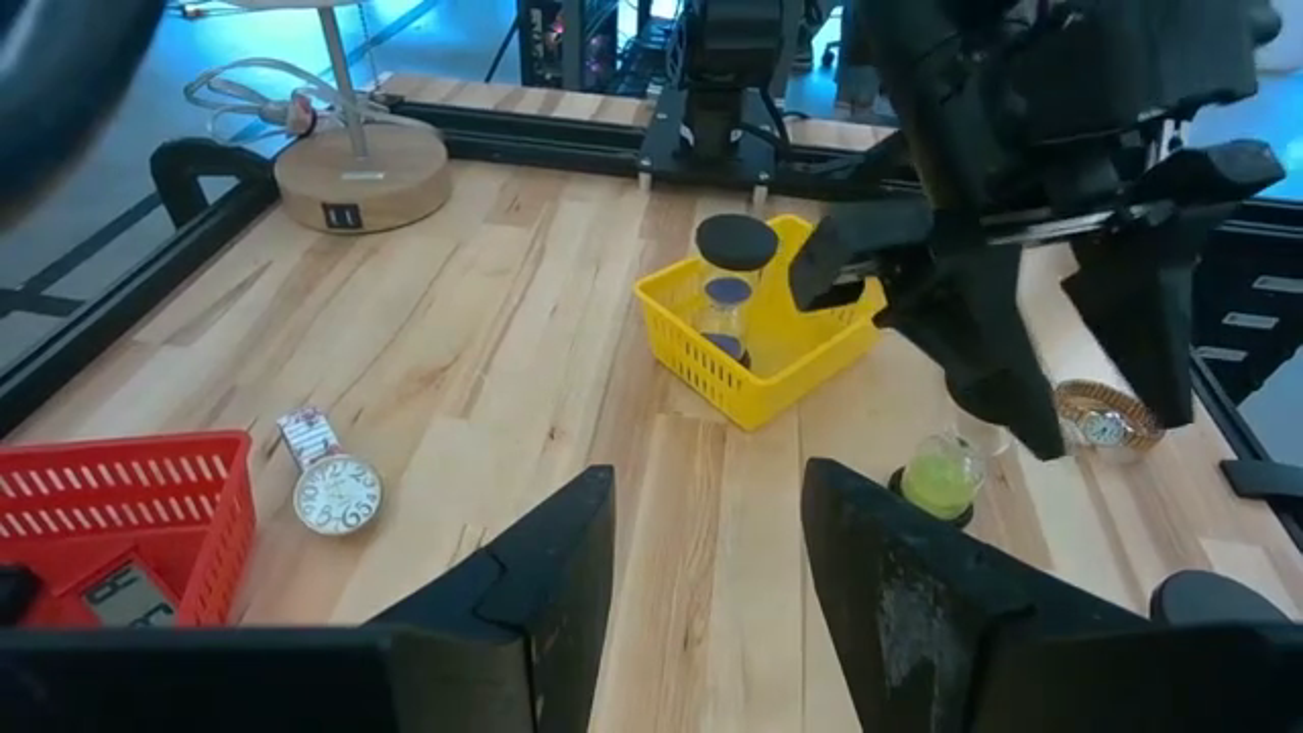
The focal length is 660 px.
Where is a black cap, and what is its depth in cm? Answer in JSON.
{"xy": [735, 237], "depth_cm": 37.0}
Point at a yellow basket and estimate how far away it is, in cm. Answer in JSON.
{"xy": [795, 339], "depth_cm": 46.6}
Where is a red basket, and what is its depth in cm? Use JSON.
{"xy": [143, 499], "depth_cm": 31.5}
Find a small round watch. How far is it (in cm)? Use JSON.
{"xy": [1110, 424], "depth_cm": 39.8}
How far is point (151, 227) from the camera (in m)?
2.014
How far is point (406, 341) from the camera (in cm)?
44.4
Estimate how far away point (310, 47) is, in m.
3.134
